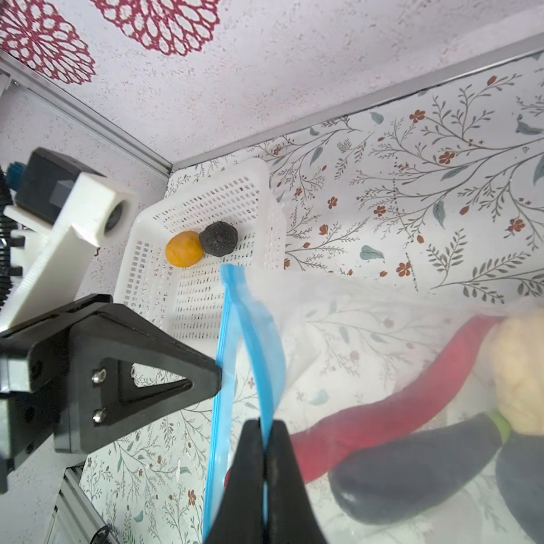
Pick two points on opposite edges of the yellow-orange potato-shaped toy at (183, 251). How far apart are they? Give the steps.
True size ~ 5.9 cm
Edge pixels: (179, 234), (188, 266)
Size in the image = sqrt((188 - 179)**2 + (266 - 234)**2) = 33 px
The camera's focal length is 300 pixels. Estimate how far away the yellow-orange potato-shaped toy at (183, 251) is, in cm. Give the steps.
Depth = focal length * true size / size in the image = 300 * 5.9 / 33 = 53.6 cm
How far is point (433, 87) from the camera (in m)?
0.398
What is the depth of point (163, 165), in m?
0.838
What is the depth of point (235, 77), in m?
0.524
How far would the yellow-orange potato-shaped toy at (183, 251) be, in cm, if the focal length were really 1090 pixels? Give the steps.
Depth = focal length * true size / size in the image = 1090 * 5.9 / 33 = 194.9 cm
